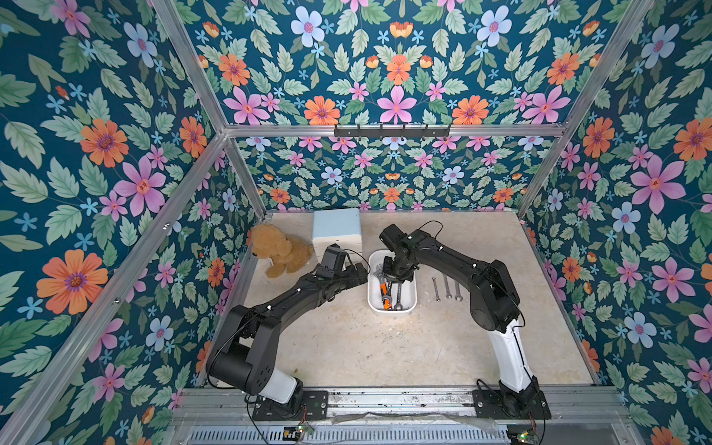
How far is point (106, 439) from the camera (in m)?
0.567
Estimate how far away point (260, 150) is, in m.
1.030
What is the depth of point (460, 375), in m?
0.810
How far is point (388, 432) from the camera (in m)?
0.716
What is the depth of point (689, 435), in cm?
60.0
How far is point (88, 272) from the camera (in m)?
0.535
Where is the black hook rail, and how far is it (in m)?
(404, 132), 0.940 m
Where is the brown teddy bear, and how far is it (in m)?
(285, 253), 0.922 m
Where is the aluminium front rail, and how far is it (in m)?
(192, 415), 0.740 m
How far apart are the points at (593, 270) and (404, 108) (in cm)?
80.7
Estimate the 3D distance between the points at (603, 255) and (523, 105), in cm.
54.0
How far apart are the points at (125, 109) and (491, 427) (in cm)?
117.3
